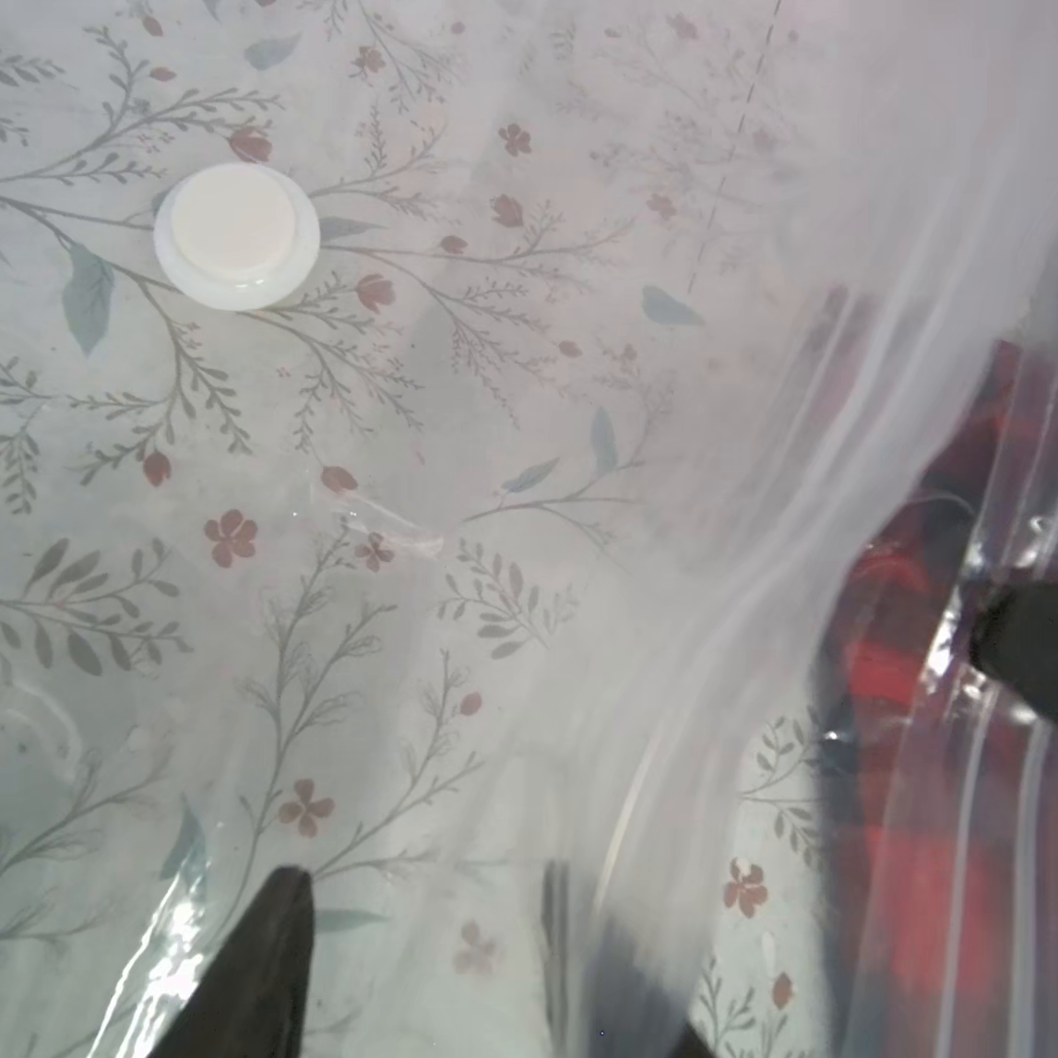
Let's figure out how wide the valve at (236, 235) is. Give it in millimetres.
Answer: 57 millimetres
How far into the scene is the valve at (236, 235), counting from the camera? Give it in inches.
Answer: 8.7 inches
